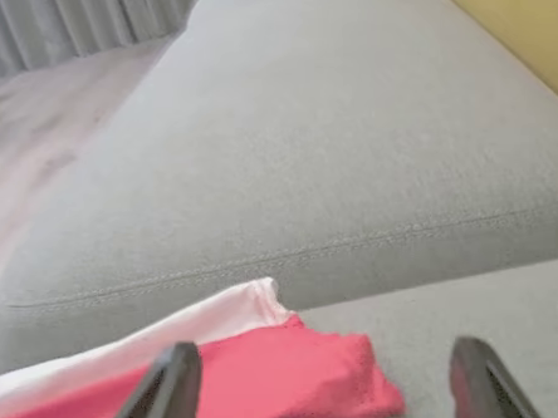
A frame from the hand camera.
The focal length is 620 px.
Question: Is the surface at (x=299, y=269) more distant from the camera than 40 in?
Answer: no

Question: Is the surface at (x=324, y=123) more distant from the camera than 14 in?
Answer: yes

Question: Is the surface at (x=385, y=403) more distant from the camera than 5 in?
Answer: yes

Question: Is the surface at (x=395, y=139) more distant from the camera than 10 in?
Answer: yes

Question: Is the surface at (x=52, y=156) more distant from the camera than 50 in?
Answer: yes

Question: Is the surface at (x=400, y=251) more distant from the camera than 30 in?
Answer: no

